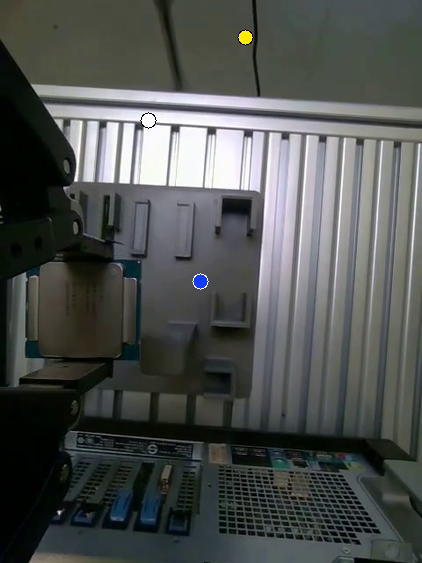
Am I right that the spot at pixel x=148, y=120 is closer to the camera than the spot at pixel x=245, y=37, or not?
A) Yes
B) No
A)
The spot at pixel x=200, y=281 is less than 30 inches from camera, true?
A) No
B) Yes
B)
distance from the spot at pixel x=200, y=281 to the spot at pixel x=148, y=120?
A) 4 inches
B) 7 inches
B)
